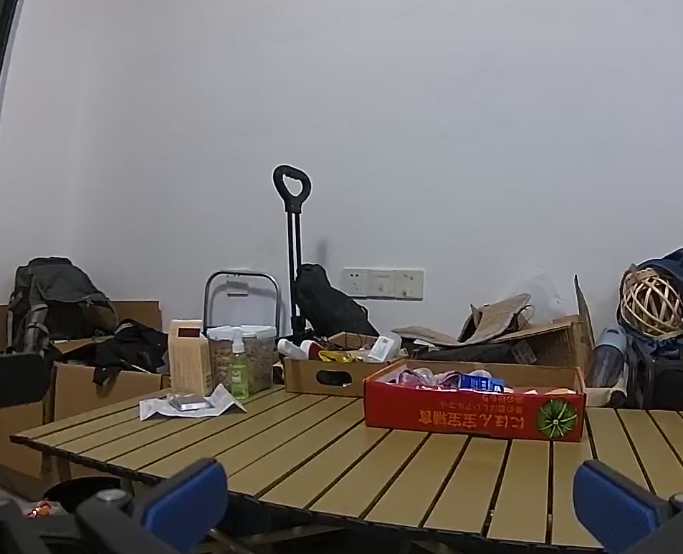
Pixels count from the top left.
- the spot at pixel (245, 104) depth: 1.77 m
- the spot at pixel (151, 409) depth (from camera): 0.85 m
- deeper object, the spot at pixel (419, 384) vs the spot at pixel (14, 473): the spot at pixel (14, 473)
